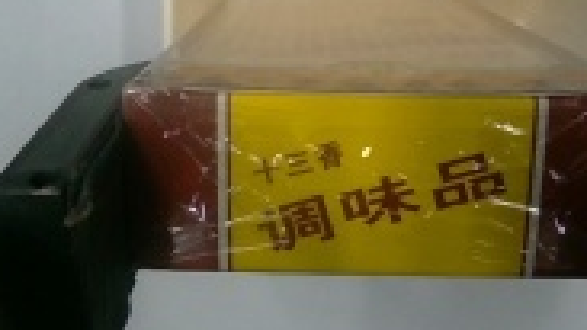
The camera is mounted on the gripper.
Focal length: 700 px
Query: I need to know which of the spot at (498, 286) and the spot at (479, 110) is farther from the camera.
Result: The spot at (498, 286)
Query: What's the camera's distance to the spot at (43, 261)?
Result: Roughly 6.5 cm
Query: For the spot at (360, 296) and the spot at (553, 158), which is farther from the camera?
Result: The spot at (360, 296)
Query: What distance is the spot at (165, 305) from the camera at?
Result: Roughly 33.3 cm
